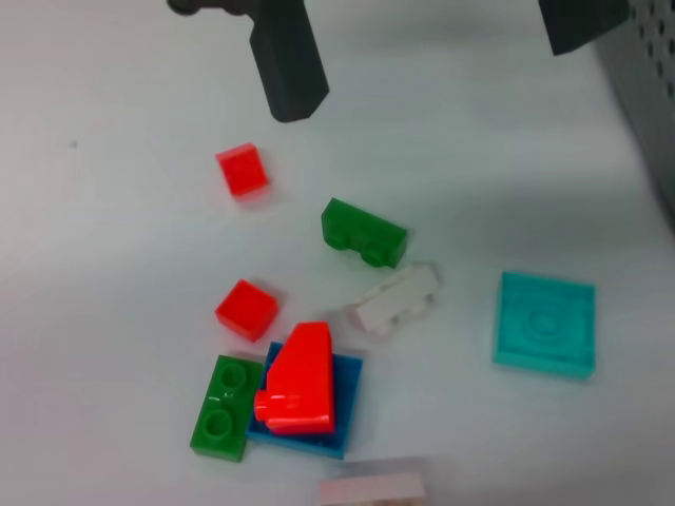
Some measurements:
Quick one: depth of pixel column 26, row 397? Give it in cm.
That's 21.5cm.
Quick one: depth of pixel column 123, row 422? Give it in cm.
Roughly 21.0cm.
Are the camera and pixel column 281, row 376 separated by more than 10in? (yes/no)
no
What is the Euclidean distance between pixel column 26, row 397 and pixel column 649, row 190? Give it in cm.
~23.9cm
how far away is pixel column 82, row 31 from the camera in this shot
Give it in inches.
Its depth is about 12.1in.
